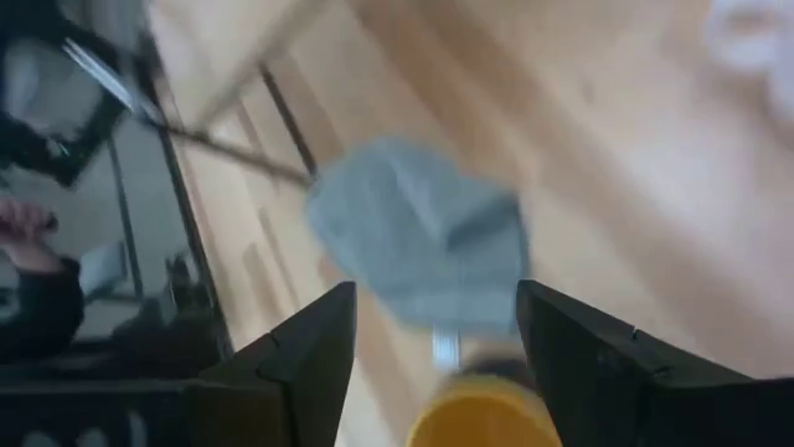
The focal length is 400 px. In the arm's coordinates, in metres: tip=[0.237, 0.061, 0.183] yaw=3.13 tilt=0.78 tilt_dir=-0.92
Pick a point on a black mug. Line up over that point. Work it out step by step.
Black mug: pixel (490, 416)
Going straight down, the gripper lands at: (563, 307)
Offset right in the picture ≈ -0.023 m
Offset up in the picture ≈ -0.055 m
Picture right, in the arm's axes = (cos(yaw), sin(yaw)) = (cos(3.13), sin(3.13)) = (-1.000, 0.012)
Picture up, in the arm's axes = (-sin(yaw), cos(yaw)) = (-0.012, -1.000)
Move = offset right × picture right + offset up × picture up = -0.023 × (-1.000, 0.012) + (-0.055) × (-0.012, -1.000) = (0.024, 0.055) m
Target = tip + move = (0.237, 0.061) + (0.024, 0.055) = (0.261, 0.116) m
Length of the move = √(0.024² + 0.055²) = 0.060 m
Lined up to begin with (within 0.02 m)? 0.060 ≥ 0.02, so no
